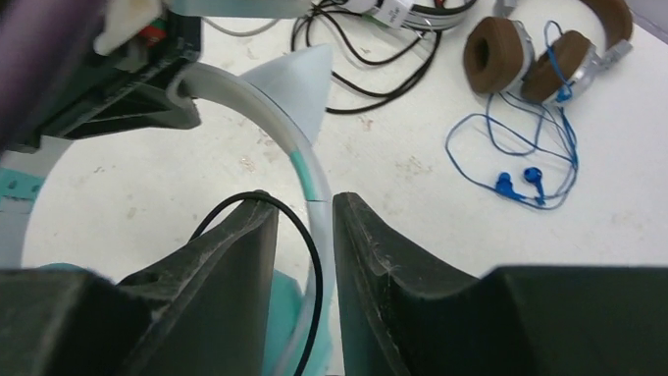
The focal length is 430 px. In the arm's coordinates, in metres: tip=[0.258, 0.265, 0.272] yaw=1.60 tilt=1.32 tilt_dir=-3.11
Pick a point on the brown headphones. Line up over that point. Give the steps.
Brown headphones: pixel (503, 68)
Where the gripper would land: (304, 216)
Offset right in the picture ~ 0.197 m
Offset up in the picture ~ 0.206 m
Picture right, in the arm's axes = (cos(yaw), sin(yaw)) = (cos(1.60), sin(1.60)) = (-0.029, 1.000)
Picture up, in the arm's axes = (-sin(yaw), cos(yaw)) = (-1.000, -0.029)
Move = offset right * picture right + offset up * picture up = 0.197 * (-0.029, 1.000) + 0.206 * (-1.000, -0.029) = (-0.212, 0.191) m
Target = tip + move = (0.258, 0.265) + (-0.212, 0.191) = (0.046, 0.456) m
Length of the move = sqrt((-0.212)**2 + 0.191**2) = 0.285 m
Already lined up (within 0.02 m)? 0.285 >= 0.02, so no
